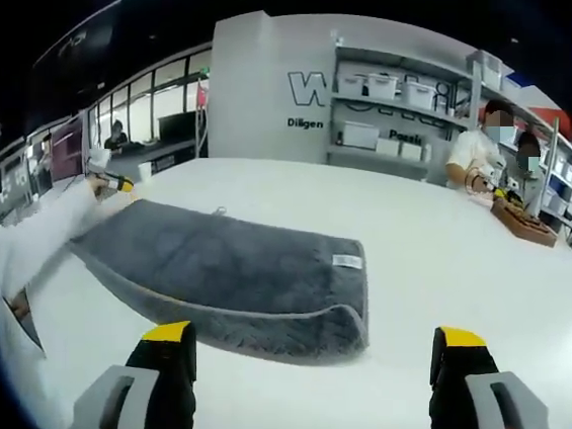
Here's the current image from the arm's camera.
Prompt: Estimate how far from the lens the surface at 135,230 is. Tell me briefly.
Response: 17.4 inches or so.

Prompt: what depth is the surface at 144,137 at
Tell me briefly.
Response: Depth: 151.0 inches.

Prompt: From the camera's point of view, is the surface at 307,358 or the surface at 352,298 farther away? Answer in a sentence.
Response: It's the surface at 352,298.

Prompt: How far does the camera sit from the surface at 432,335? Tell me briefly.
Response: 8.0 inches or so.

